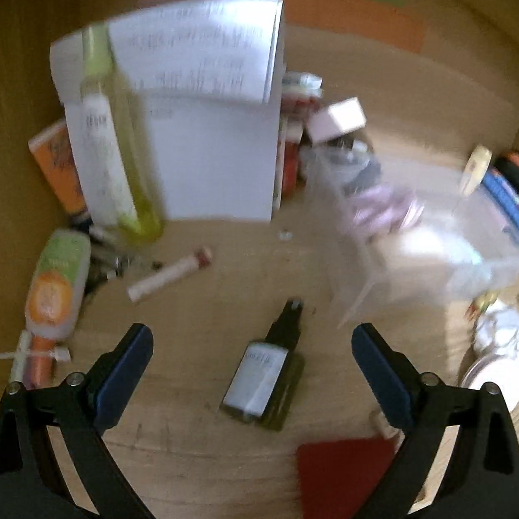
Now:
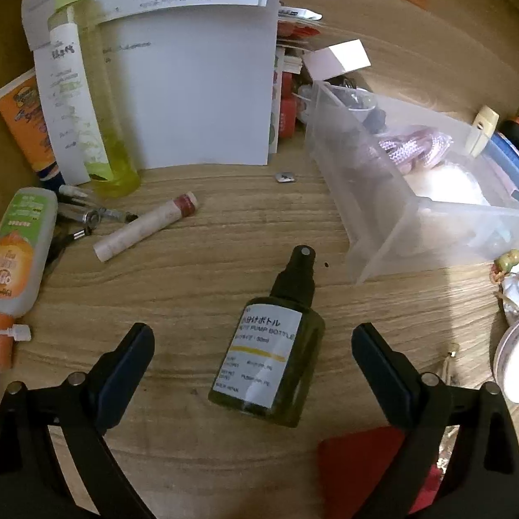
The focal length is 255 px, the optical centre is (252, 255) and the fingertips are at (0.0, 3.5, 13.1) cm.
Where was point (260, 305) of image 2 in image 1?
[258, 346]
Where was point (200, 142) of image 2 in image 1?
[214, 201]
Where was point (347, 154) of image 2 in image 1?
[336, 217]
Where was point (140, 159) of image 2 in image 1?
[162, 211]
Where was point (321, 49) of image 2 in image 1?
[322, 110]
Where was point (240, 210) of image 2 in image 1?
[247, 263]
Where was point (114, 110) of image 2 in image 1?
[140, 170]
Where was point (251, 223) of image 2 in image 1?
[256, 275]
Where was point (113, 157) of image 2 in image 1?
[140, 210]
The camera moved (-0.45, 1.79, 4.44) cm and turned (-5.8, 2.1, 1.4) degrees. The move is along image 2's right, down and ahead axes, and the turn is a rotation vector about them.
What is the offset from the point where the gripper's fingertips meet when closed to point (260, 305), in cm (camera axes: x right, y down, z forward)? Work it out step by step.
Match in image 1: (258, 346)
Lens distortion: too large to triangulate
Depth by eye ≈ 10.9 cm
Right of the camera = (x - centre x) · depth / focal length = (260 - 252) · 10.9 / 255 = 0.3 cm
Down from the camera = (y - centre y) · depth / focal length = (305 - 255) · 10.9 / 255 = 2.1 cm
Offset = (right, down, depth) - fingertips = (0.3, 2.1, 10.9) - (0.0, 3.5, 13.1) = (0.3, -1.4, -2.2) cm
If I closed now, would that point be between the fingertips? no
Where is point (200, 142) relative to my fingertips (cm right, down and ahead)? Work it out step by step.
Match in image 1: (214, 201)
Lens distortion: too large to triangulate
Depth by eye ≈ 20.5 cm
Right of the camera ≈ -4.6 cm
Down from the camera ≈ -9.9 cm
Offset = (right, down, depth) - fingertips = (-4.6, -9.9, 20.5) - (0.0, 3.5, 13.1) = (-4.6, -13.4, 7.4) cm
If I closed now, would that point be between the fingertips? no
